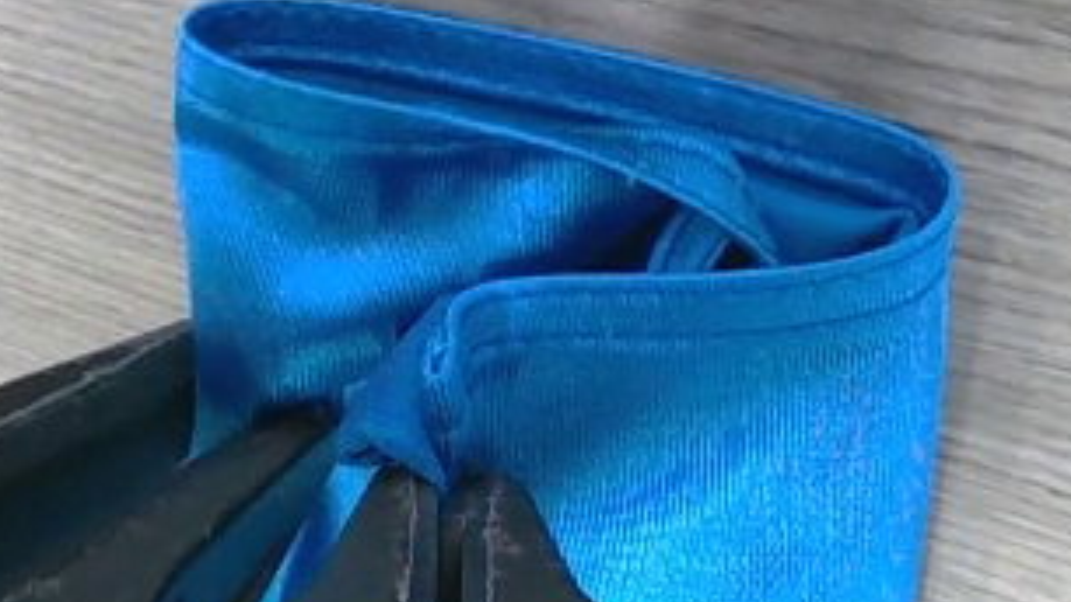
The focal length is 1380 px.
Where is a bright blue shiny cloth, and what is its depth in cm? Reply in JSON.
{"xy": [631, 285], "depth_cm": 13.4}
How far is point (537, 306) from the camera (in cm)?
13.5
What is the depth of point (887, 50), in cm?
14.2
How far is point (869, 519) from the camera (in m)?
0.147
